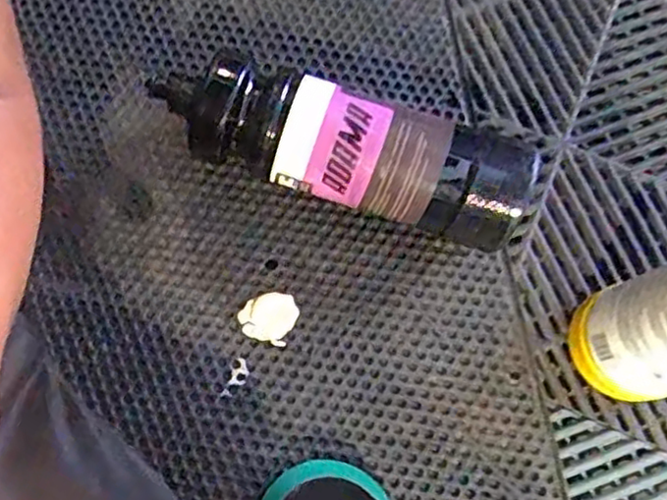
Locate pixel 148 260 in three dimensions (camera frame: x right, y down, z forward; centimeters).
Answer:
(-14.2, 0.8, 51.3)

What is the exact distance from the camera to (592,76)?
24.00 inches

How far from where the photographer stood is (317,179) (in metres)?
0.489

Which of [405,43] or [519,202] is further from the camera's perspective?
[405,43]

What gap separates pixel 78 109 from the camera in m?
0.535

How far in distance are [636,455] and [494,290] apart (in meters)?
0.153

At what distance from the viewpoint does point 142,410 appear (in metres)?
0.484

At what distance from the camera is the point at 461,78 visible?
1.937ft

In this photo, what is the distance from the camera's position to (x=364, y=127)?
471 mm

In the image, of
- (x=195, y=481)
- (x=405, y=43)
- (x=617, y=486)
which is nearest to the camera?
(x=195, y=481)

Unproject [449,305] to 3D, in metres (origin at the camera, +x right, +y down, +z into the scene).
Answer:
(0.084, 0.042, 0.534)

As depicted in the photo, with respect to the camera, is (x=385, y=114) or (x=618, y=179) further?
(x=618, y=179)

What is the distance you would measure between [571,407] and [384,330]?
0.483 ft

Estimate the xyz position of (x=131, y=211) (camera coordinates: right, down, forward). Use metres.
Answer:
(-0.158, -0.030, 0.521)

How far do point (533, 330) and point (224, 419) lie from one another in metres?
0.241

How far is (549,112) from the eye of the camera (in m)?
0.592

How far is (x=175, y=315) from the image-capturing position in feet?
1.653

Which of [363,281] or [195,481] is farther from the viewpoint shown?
[363,281]

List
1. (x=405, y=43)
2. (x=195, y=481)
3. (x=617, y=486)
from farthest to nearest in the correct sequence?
(x=405, y=43)
(x=617, y=486)
(x=195, y=481)

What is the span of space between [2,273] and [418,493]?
12.98 inches

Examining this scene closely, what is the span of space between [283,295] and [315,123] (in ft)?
0.428

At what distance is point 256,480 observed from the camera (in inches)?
18.71

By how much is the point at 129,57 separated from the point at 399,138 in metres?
0.239
